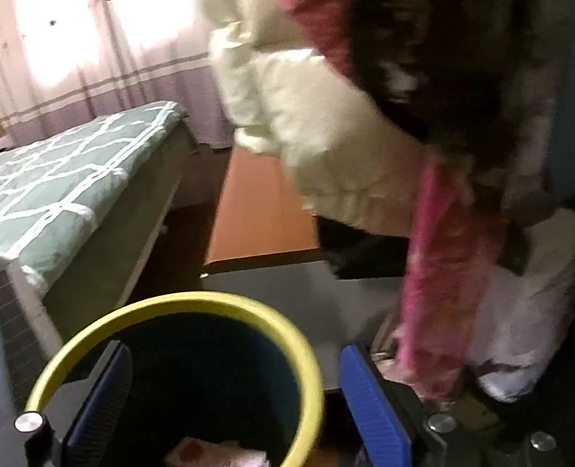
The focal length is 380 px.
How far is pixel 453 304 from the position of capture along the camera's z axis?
0.593 ft

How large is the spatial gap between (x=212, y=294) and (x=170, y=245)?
1.720m

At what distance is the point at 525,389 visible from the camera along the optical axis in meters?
0.150

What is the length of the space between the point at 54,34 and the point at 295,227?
301.9 centimetres

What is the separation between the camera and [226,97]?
1.078 feet

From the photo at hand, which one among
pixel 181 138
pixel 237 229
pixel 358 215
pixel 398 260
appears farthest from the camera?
pixel 181 138

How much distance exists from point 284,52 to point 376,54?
0.282ft

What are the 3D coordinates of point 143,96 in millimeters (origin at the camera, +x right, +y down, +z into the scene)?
(-1107, -1108, 2688)

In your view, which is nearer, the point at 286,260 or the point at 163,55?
the point at 286,260

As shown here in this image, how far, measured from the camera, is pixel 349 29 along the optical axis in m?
0.144

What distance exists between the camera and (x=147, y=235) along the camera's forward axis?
1370 mm

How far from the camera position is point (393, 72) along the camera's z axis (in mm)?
151

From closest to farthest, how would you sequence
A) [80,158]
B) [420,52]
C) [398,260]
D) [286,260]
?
[420,52] < [398,260] < [286,260] < [80,158]

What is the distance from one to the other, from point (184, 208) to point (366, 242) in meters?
2.055

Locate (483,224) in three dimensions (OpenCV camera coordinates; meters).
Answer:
(0.094, -0.006, 0.162)

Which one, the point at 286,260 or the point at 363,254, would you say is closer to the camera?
the point at 363,254

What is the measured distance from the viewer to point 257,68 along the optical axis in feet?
0.788

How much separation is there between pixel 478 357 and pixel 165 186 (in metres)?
1.611

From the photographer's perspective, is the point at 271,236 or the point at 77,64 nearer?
the point at 271,236

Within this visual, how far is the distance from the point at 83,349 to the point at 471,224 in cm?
32.1

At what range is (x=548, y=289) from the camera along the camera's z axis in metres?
0.139

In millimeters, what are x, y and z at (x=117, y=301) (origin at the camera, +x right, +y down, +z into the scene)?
(-526, 209, 1075)

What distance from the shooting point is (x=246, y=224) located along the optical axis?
697 millimetres
